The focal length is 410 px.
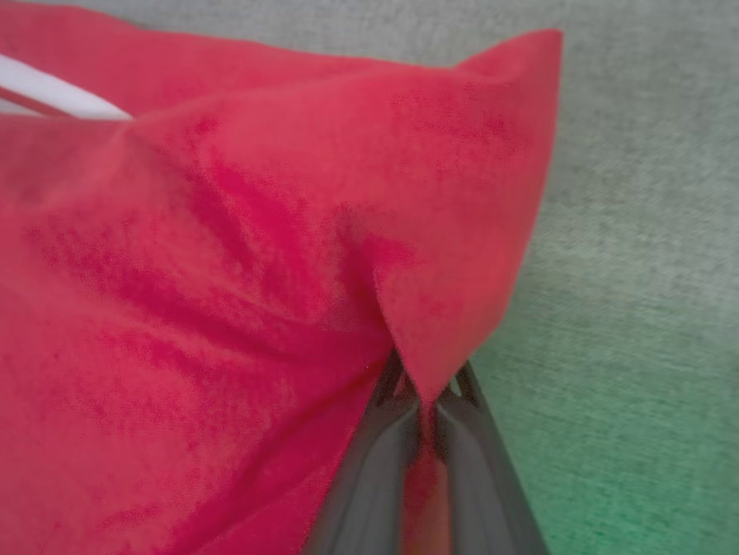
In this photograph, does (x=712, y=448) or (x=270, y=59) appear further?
(x=270, y=59)

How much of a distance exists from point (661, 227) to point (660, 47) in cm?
4.3

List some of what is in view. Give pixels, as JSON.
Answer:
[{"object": "red cloth", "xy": [423, 289]}]

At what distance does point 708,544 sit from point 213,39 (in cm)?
17.8

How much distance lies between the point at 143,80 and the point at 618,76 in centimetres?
13.2

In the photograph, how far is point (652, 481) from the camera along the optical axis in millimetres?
81

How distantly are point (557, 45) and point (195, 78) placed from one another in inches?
3.90

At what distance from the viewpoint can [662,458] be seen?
0.265 feet

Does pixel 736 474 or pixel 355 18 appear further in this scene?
pixel 355 18

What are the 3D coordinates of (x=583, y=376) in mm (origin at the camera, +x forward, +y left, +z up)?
(86, -48, -22)

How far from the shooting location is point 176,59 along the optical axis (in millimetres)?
123

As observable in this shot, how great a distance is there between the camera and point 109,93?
5.25 inches

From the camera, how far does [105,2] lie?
0.468ft

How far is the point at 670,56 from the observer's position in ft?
0.276

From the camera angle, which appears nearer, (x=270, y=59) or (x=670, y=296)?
(x=670, y=296)

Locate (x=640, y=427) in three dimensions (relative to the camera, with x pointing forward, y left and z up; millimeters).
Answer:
(82, -59, -33)

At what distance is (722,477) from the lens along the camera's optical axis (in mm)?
77

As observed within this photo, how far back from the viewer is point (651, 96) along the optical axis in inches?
3.34
